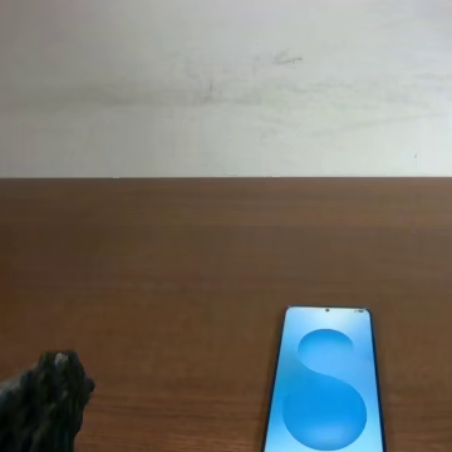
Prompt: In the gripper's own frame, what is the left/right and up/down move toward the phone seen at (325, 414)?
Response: right by 1.2 in, down by 6.2 in

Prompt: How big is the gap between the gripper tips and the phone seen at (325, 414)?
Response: 7.8 in

